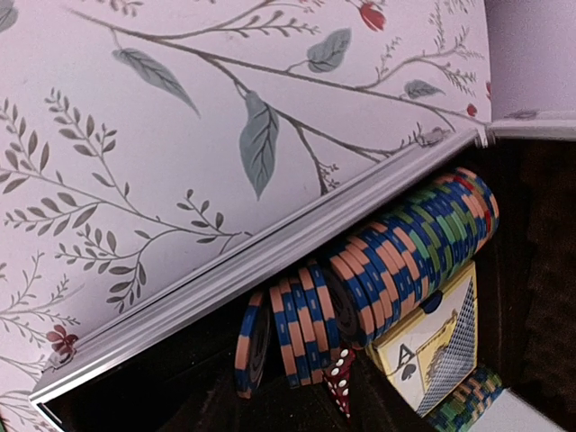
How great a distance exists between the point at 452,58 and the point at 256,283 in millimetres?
166

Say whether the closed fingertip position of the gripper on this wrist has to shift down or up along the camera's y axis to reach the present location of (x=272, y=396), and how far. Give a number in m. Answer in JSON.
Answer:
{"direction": "down", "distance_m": 0.023}

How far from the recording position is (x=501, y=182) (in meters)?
0.115

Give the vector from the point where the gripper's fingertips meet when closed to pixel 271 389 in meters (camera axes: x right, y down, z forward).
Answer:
(-0.009, 0.019, 0.018)

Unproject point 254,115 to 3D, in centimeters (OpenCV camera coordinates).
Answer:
(-1.3, -3.8, 11.3)

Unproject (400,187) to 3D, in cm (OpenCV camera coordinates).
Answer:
(3.9, -0.9, 10.2)

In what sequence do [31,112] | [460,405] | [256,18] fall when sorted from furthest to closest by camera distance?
[460,405], [256,18], [31,112]

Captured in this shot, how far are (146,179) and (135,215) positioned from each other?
0.013 m

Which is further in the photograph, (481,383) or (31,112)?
(481,383)

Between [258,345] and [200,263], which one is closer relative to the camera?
[258,345]

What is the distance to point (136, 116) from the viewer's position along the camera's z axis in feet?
0.316

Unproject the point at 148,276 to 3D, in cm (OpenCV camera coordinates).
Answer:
(-5.3, 2.3, 10.5)

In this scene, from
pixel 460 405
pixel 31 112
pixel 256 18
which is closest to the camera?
pixel 31 112

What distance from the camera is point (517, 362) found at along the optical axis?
0.155 meters

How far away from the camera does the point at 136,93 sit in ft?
0.312

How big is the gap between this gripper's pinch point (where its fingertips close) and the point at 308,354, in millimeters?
15

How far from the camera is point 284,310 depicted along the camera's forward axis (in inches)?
3.48

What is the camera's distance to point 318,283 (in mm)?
94

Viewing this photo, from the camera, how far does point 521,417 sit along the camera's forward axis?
0.152m

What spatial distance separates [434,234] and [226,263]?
0.075 m

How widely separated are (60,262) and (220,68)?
0.310 ft

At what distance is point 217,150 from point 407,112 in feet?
0.309

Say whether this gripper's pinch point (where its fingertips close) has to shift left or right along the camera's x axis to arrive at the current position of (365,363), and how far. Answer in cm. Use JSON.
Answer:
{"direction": "right", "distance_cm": 2.2}

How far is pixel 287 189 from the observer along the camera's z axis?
0.398 ft

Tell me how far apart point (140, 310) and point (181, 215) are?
38mm

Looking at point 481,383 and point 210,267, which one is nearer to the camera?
point 210,267

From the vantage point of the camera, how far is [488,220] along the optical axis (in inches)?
4.24
